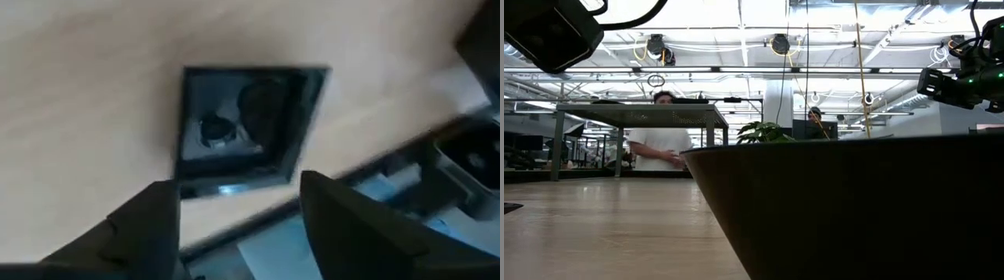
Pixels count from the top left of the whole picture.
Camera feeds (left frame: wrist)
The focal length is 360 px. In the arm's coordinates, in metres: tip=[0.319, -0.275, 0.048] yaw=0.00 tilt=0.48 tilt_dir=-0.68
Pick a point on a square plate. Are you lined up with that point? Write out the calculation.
Square plate: at (250, 127)
Spot straight below the gripper: (189, 111)
Gap right in the picture ~ 0.027 m
Gap up in the picture ~ -0.013 m
Picture right, in the arm's axes = (cos(yaw), sin(yaw)) = (cos(0.00), sin(0.00)) = (1.000, 0.000)
Picture up, in the arm's axes = (-sin(yaw), cos(yaw)) = (0.000, 1.000)
Move = gap right * picture right + gap up * picture up = 0.027 * (1.000, 0.000) + (-0.013) * (0.000, 1.000) = (0.027, -0.013) m
Goal = tip + move = (0.319, -0.275) + (0.027, -0.013) = (0.346, -0.288) m
Distance to move = sqrt(0.027**2 + (-0.013)**2) = 0.030 m
Lined up (within 0.02 m)? 0.030 >= 0.02, so no
